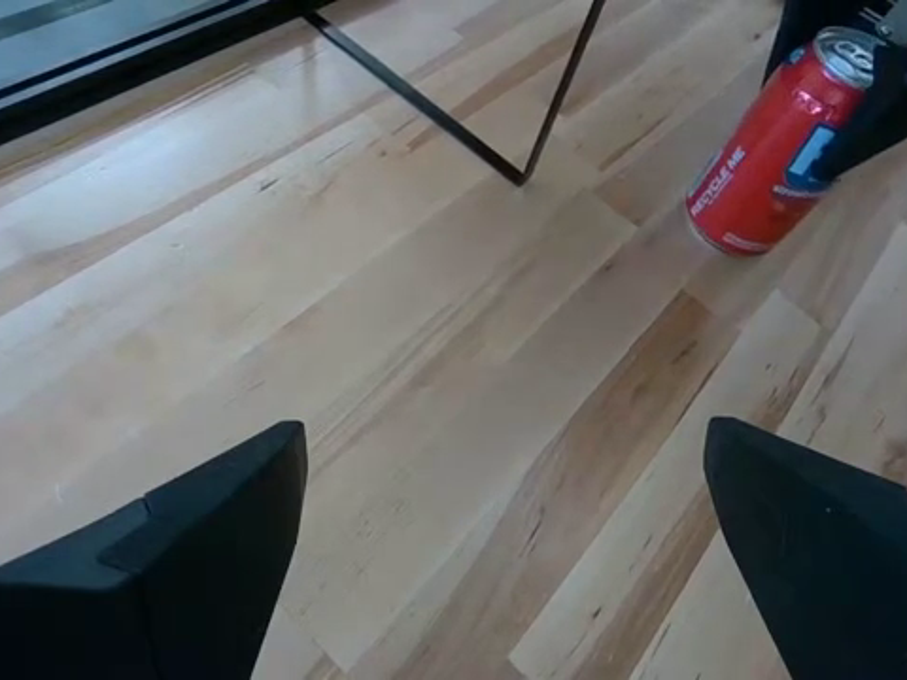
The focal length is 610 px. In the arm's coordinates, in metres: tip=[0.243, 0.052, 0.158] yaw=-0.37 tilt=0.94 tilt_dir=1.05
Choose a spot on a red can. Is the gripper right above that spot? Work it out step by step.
Red can: pixel (756, 191)
Going straight down, the gripper lands at: (393, 614)
Error right in the image ≈ 0.188 m
Error up in the image ≈ 0.219 m
Image right, in the arm's axes = (cos(yaw), sin(yaw)) = (cos(-0.37), sin(-0.37)) = (0.932, -0.362)
Image up, in the arm's axes = (-sin(yaw), cos(yaw)) = (0.362, 0.932)
Move = error right · image right + error up · image up = 0.188 · (0.932, -0.362) + 0.219 · (0.362, 0.932) = (0.254, 0.136) m
Goal = tip + move = (0.243, 0.052) + (0.254, 0.136) = (0.497, 0.188) m
Distance to move = √(0.254² + 0.136²) = 0.288 m
Lined up (within 0.02 m)? 0.288 ≥ 0.02, so no
